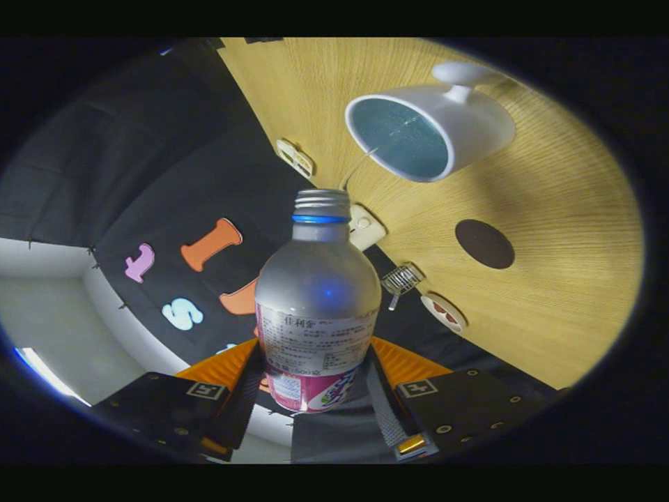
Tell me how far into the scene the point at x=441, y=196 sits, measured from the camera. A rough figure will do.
Along the camera's viewing axis, the point at x=441, y=196 is 298 millimeters out.
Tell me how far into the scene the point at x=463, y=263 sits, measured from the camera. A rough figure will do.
Along the camera's viewing axis, the point at x=463, y=263 is 373 millimeters out.
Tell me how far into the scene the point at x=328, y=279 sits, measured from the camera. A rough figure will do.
Along the camera's viewing axis, the point at x=328, y=279 is 95 millimeters out.
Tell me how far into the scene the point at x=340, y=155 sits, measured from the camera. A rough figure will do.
Along the camera's viewing axis, the point at x=340, y=155 is 413 millimeters out.
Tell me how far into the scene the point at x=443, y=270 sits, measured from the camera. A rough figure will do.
Along the camera's viewing axis, the point at x=443, y=270 is 454 millimeters out.
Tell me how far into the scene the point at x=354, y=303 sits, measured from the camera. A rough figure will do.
Along the camera's viewing axis, the point at x=354, y=303 is 97 millimeters out.
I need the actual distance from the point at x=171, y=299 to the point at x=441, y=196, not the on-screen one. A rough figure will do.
Measured in 3D, the distance from the point at x=171, y=299 to the point at x=441, y=196 is 1083 millimeters.
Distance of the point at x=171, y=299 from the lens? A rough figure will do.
The camera is separated from the point at x=171, y=299 by 817 millimeters.
